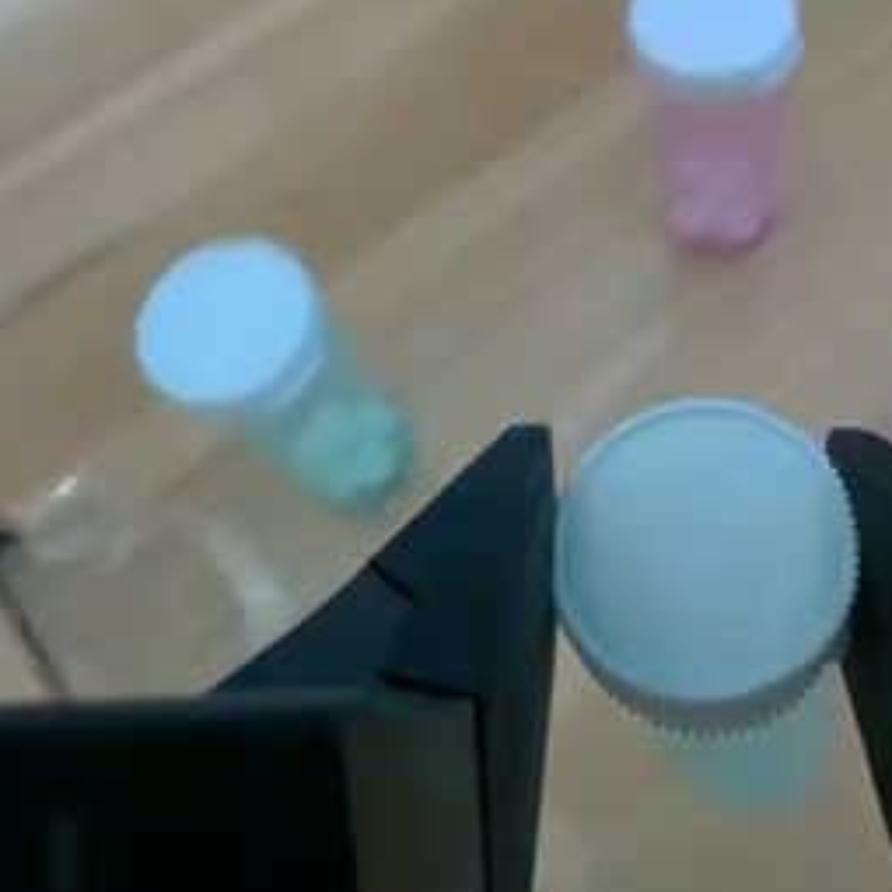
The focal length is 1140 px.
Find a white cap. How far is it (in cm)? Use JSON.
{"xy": [708, 557], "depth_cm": 9.5}
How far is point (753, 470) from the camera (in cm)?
9.8
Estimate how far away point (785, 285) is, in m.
0.23
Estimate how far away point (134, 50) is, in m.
0.33
